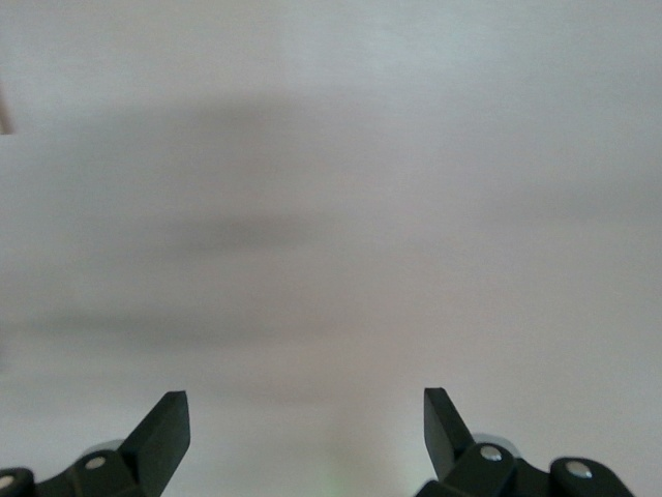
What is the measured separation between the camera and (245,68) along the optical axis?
36.8 cm

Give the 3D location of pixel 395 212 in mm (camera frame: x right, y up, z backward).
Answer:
(65, 39, -423)

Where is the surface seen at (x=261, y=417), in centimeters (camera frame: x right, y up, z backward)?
(-9.7, -22.5, -53.5)

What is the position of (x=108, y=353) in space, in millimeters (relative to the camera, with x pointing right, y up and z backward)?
(-279, -128, -491)

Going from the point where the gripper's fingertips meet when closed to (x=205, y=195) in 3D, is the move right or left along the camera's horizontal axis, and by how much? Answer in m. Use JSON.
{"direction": "left", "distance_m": 0.122}

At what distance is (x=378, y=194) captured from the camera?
415 mm

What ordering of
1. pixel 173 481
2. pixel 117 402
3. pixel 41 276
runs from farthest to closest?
pixel 173 481 > pixel 117 402 > pixel 41 276

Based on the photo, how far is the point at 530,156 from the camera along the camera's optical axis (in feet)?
1.316

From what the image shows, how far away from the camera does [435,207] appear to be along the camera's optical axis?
421 mm

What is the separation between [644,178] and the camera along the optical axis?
1.348 feet

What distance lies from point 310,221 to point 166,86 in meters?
0.189

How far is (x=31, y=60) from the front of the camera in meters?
0.363

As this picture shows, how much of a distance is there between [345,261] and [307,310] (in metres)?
0.076

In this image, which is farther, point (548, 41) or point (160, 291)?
point (160, 291)

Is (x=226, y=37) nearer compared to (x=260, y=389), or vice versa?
(x=226, y=37)

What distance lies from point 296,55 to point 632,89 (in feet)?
1.049

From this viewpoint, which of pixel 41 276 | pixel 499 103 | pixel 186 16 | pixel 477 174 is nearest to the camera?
pixel 186 16

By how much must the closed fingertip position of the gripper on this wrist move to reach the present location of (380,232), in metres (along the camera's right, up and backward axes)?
(0.061, 0.079, -0.268)

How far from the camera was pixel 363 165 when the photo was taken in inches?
15.88

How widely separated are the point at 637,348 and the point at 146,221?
1.981ft

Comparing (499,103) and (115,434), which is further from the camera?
(115,434)

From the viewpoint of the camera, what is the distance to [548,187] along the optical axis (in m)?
0.414

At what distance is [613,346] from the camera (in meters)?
0.494

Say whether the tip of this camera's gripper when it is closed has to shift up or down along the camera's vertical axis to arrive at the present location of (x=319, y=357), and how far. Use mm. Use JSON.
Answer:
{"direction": "down", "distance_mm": 74}

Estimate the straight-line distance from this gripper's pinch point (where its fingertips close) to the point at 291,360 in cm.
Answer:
34.6

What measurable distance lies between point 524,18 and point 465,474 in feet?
1.284

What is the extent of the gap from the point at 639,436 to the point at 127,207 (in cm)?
72.5
